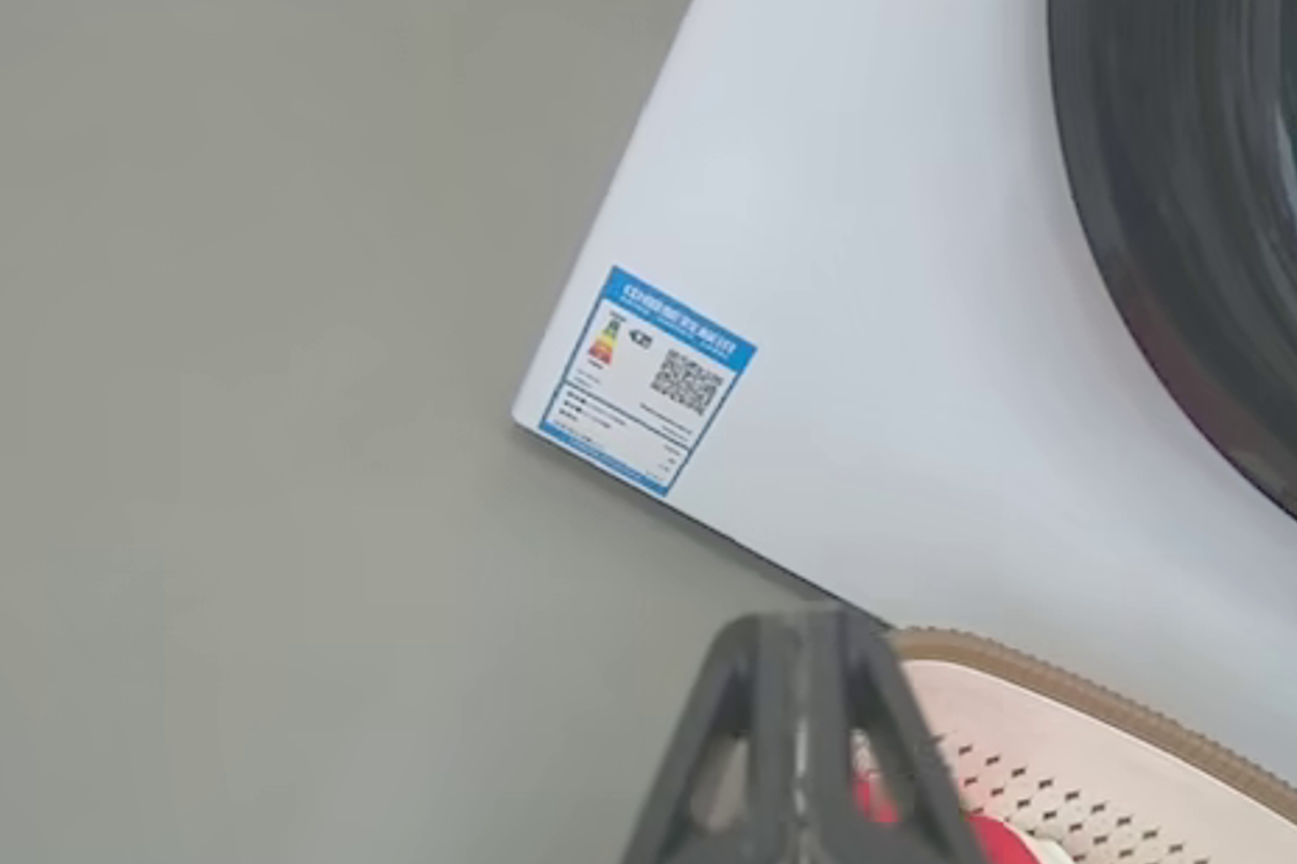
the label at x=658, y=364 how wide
I'd say 6.7 centimetres.
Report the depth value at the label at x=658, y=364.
Around 58.7 centimetres.
